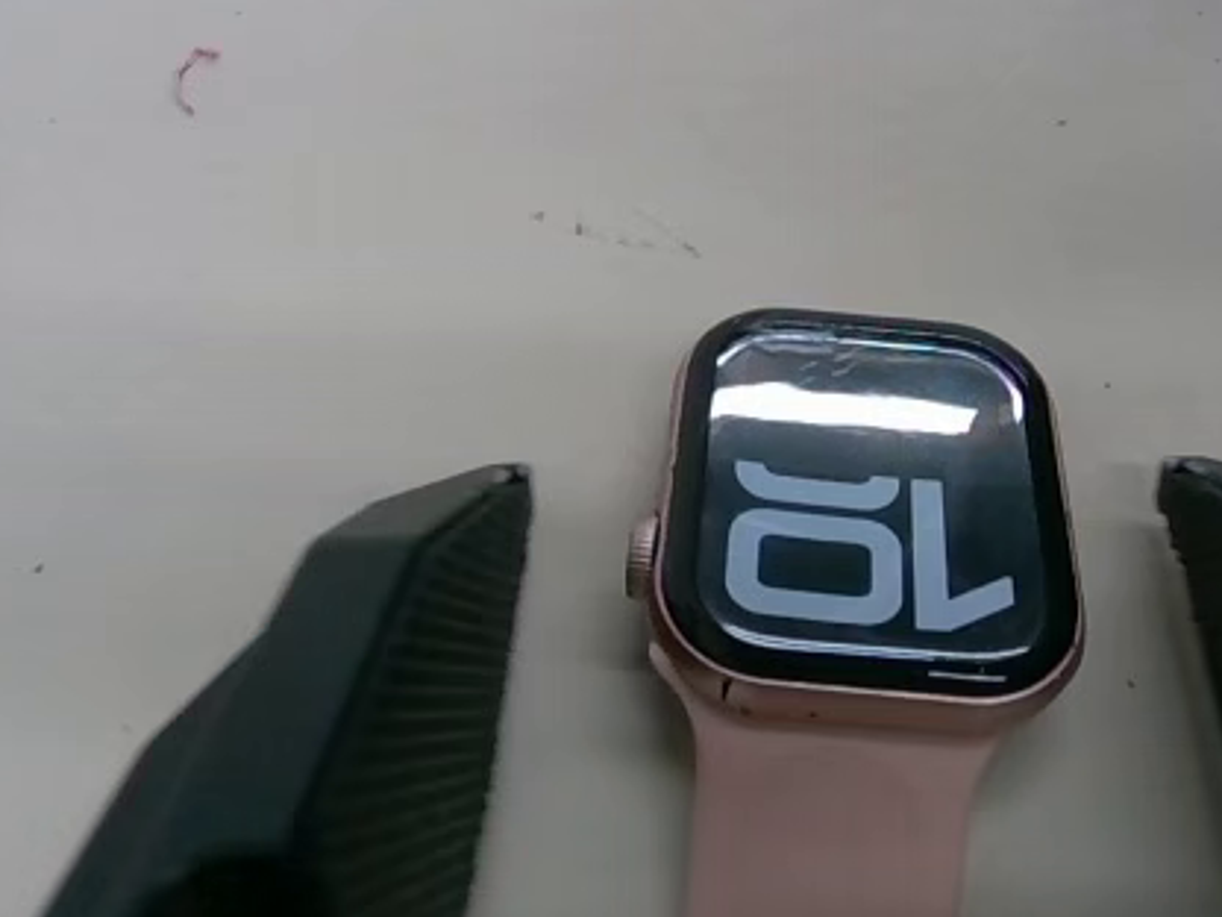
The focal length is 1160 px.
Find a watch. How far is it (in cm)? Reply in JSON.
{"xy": [853, 565], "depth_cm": 9.6}
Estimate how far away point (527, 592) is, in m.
0.108
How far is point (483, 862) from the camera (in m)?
0.094
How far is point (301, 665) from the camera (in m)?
0.064
